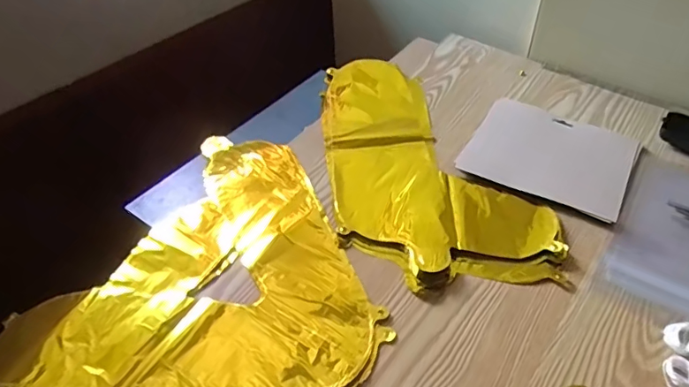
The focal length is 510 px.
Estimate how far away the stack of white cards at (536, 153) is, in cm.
64.2
